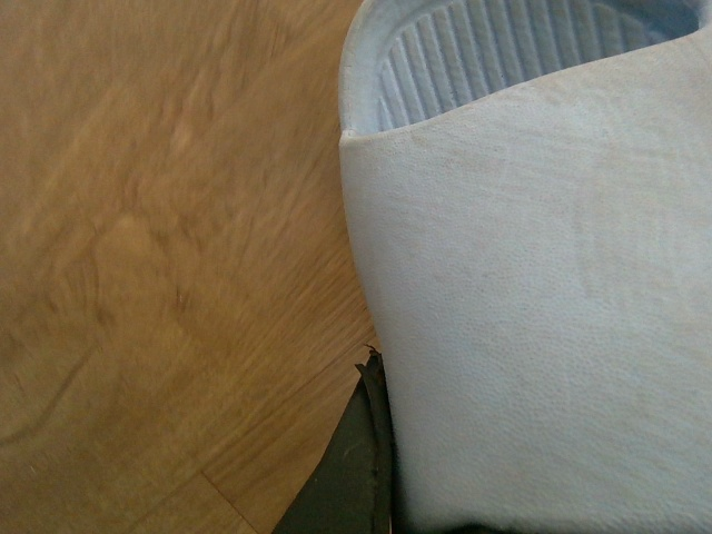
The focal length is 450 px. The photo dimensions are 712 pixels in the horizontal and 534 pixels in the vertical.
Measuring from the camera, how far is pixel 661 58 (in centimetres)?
6.6

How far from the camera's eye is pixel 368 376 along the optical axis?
0.259 feet

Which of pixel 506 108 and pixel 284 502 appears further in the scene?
pixel 284 502

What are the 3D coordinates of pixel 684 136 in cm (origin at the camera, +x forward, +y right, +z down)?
(6.2, 4.6, -1.9)

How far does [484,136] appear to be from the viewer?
6.8 cm

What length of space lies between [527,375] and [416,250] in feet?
0.080

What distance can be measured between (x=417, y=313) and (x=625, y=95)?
1.76 inches

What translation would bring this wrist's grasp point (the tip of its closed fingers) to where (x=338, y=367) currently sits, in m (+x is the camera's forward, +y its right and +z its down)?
(0.085, -0.016, 0.018)

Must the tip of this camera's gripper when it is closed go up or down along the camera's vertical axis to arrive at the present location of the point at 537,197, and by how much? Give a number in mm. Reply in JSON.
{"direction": "up", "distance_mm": 32}

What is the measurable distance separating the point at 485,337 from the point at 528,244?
1.5 cm

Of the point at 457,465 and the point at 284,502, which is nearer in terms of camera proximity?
the point at 457,465

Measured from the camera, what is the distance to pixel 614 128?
6.4 centimetres

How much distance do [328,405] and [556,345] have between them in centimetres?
14.3

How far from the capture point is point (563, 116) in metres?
0.065

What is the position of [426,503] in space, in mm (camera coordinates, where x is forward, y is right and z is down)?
(63, 10, 33)

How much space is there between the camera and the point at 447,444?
0.066m

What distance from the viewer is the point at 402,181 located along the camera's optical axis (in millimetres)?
73

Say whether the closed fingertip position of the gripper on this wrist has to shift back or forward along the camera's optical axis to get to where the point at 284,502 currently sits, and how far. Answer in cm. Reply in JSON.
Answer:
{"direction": "forward", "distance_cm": 9.6}

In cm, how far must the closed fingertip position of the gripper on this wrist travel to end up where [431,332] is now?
3.6

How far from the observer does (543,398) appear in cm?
6.0

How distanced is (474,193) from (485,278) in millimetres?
13

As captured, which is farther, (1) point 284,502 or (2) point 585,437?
(1) point 284,502

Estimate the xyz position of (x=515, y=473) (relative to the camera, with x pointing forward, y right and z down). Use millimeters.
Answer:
(59, 21, 27)

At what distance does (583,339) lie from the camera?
0.060 metres
